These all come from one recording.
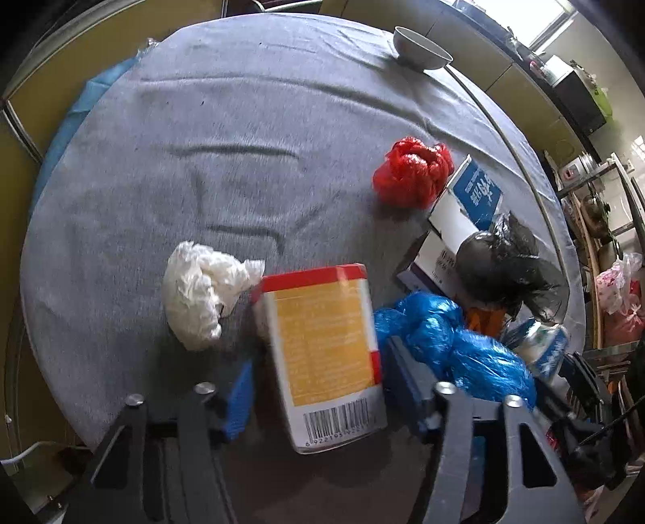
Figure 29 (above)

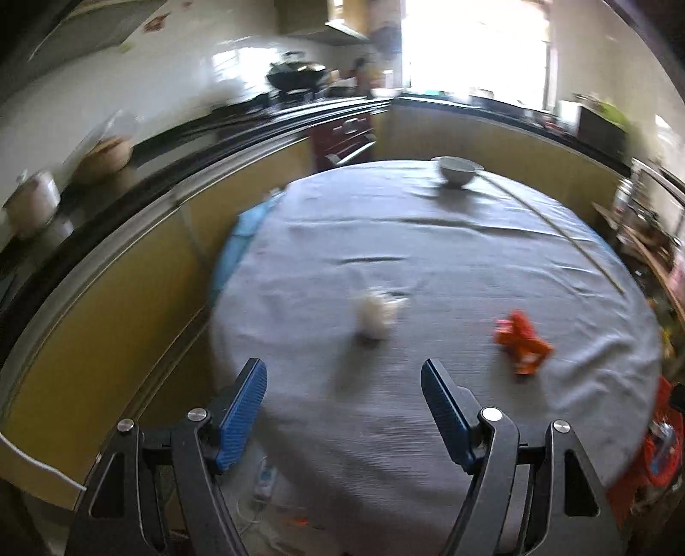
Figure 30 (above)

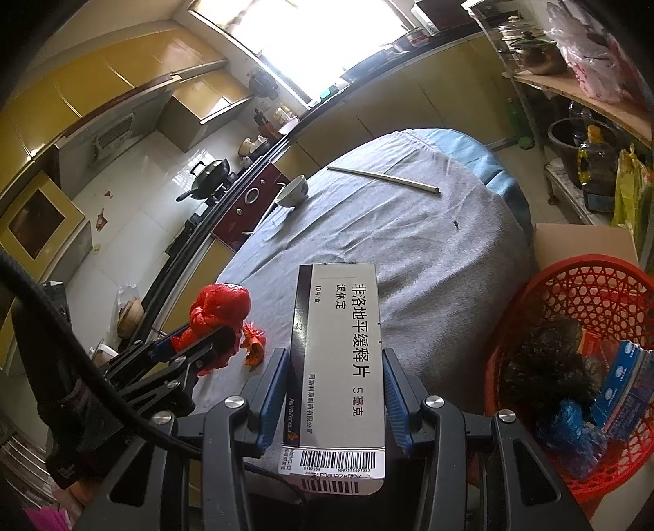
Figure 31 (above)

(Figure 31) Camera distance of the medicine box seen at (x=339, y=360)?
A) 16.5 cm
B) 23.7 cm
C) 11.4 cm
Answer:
C)
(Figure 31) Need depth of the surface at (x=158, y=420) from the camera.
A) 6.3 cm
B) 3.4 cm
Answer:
A)
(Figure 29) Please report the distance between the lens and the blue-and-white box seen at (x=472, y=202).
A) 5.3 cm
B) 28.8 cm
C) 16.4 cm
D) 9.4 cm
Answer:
C)
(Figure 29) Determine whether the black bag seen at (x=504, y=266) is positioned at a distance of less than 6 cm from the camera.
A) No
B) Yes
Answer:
A)
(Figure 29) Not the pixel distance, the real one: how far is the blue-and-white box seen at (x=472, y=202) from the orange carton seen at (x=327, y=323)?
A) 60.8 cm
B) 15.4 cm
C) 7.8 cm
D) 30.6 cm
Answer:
B)
